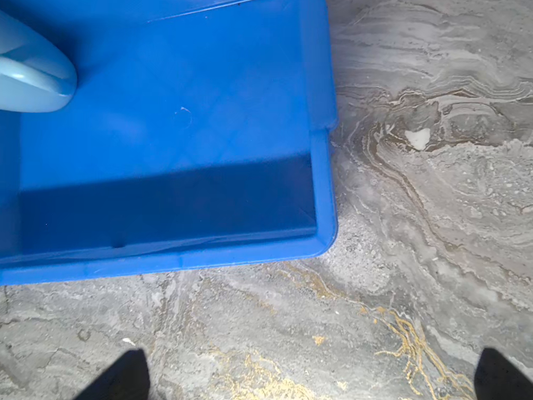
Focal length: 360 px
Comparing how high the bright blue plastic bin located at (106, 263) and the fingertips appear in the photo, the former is higher.
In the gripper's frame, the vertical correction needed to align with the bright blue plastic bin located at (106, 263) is 8.4 cm down.
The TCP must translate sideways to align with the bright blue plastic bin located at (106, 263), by 14.3 cm to the left.
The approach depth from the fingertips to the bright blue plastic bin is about 13.8 cm.
